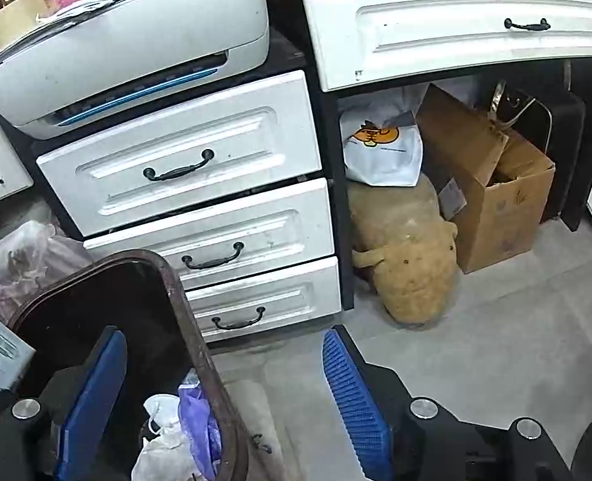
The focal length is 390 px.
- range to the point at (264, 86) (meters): 0.508
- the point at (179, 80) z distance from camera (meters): 0.465
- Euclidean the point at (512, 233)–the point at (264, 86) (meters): 0.742
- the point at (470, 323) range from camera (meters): 0.847
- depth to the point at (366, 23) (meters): 0.475
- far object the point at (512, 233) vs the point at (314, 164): point at (512, 233)
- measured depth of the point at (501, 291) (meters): 0.892
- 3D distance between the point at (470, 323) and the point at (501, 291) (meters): 0.136
